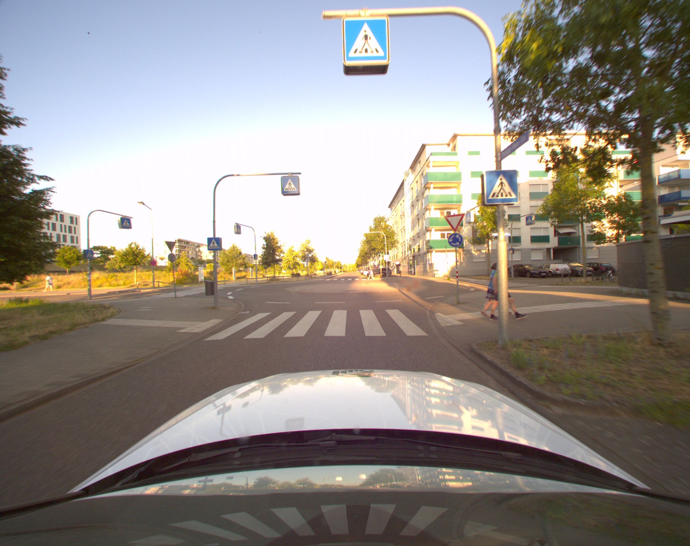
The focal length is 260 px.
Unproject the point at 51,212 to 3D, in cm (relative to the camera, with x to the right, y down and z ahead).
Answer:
(-1011, -197, 874)

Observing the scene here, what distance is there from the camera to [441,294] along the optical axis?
15588 mm

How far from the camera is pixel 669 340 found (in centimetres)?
399

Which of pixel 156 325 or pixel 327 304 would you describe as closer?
pixel 156 325

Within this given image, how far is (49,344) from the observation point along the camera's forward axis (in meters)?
5.69

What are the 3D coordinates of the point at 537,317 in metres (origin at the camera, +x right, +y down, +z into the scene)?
(5.05, 1.23, 6.95)

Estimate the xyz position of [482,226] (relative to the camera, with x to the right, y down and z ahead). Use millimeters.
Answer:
(13592, -4531, 26519)

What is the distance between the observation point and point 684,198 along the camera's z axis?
3411 centimetres

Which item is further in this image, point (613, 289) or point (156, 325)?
point (613, 289)

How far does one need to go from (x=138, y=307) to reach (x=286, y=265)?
40.8 meters

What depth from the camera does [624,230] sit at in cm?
2898

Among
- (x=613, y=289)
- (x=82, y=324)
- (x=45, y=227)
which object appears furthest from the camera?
(x=613, y=289)

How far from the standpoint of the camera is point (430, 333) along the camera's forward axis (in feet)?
21.1

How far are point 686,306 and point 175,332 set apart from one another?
13.9m

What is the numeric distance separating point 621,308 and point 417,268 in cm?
3424

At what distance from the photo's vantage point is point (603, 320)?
6.05m

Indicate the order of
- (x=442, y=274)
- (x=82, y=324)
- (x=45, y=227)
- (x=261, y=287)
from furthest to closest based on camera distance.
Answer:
(x=442, y=274)
(x=261, y=287)
(x=45, y=227)
(x=82, y=324)

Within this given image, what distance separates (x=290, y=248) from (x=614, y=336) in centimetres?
5173

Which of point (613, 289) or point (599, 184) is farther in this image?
point (613, 289)

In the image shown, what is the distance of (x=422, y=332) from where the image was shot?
253 inches

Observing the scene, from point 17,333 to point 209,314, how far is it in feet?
15.6

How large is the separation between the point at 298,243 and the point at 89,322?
3523 centimetres

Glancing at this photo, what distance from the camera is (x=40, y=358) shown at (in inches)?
191
